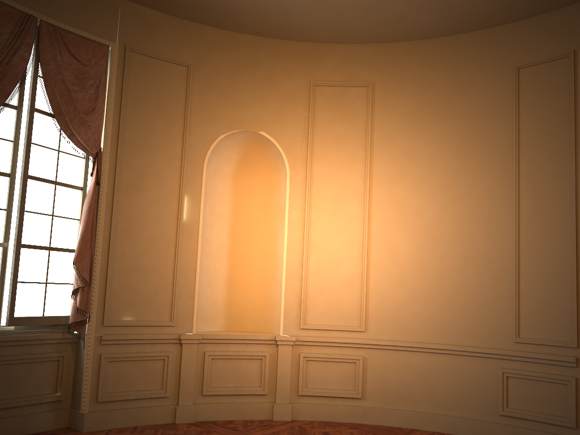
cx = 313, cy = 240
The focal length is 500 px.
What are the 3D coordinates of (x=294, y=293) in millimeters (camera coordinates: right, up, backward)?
(-203, -585, -5544)

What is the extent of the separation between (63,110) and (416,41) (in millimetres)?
3786

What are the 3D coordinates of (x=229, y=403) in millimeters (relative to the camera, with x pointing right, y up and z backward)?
(-886, -1716, -5292)

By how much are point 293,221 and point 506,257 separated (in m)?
2.26

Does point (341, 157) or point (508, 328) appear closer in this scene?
point (508, 328)

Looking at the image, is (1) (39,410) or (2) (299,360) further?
(2) (299,360)

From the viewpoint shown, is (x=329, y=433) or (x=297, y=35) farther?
(x=297, y=35)

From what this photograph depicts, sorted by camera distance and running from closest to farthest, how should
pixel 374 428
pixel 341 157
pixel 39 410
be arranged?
pixel 39 410 < pixel 374 428 < pixel 341 157

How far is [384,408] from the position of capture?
535 cm

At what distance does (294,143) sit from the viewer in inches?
225

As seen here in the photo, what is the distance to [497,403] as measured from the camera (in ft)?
16.2

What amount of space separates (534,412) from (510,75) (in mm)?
3362

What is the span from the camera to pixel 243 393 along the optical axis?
17.5 ft

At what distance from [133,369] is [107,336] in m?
0.44

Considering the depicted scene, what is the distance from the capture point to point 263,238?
19.4 ft

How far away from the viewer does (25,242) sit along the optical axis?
4.48m

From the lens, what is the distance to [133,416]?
4.90 meters

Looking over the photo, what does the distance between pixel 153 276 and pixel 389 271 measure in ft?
8.17

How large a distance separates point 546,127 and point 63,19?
472 cm

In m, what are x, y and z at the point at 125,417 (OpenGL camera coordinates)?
(-1.81, -1.71, -4.85)

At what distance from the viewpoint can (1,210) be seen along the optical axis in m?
4.42

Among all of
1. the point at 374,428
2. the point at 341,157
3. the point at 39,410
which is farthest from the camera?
the point at 341,157

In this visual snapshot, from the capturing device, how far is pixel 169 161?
5.27m
